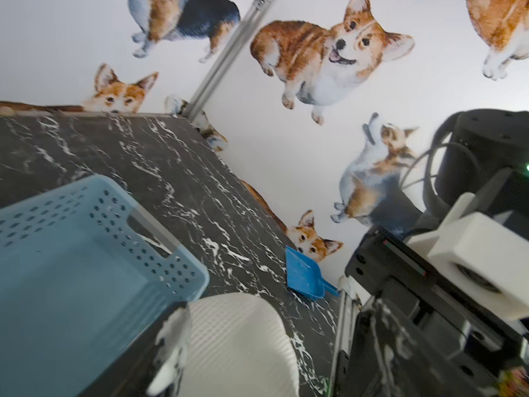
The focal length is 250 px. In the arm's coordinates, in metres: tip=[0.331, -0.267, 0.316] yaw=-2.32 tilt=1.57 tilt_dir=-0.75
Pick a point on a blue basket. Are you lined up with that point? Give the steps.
Blue basket: pixel (54, 283)
Going straight down, the gripper lands: below the image
Error right in the image ≈ -0.105 m
Error up in the image ≈ 0.147 m
Image right, in the arm's axes = (cos(yaw), sin(yaw)) = (cos(-2.32), sin(-2.32)) = (-0.681, -0.732)
Image up, in the arm's axes = (-sin(yaw), cos(yaw)) = (0.732, -0.681)
Move = error right × image right + error up × image up = -0.105 × (-0.681, -0.732) + 0.147 × (0.732, -0.681) = (0.179, -0.023) m
Goal = tip + move = (0.331, -0.267) + (0.179, -0.023) = (0.510, -0.290) m
Distance to move = √(0.179² + (-0.023)²) = 0.180 m
Lined up (within 0.02 m)? 0.180 ≥ 0.02, so no
